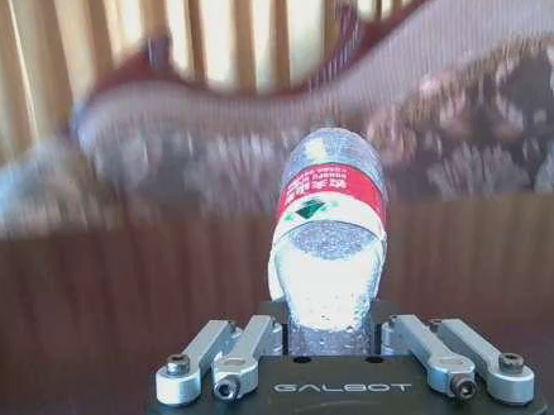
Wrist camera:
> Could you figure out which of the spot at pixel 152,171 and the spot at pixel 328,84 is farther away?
the spot at pixel 328,84
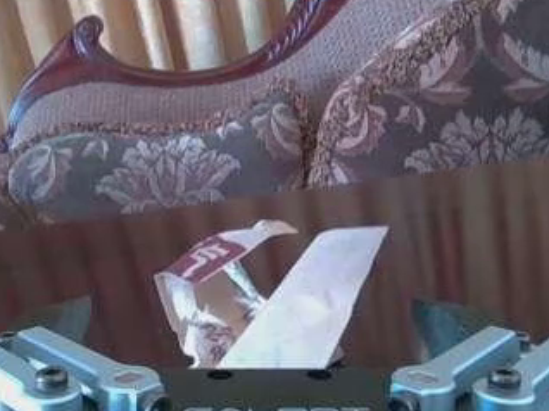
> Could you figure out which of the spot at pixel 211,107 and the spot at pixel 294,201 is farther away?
the spot at pixel 211,107
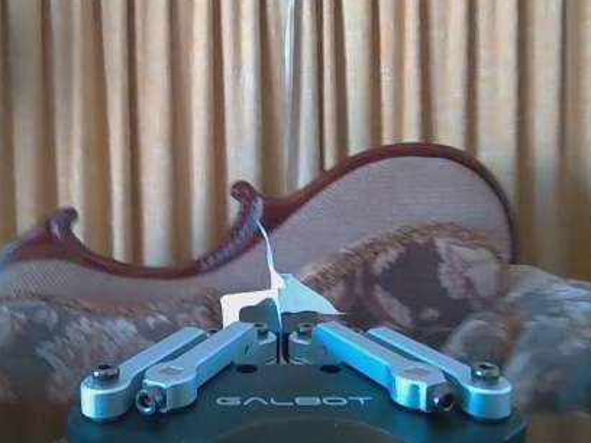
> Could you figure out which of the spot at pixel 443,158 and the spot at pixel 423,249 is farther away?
the spot at pixel 443,158
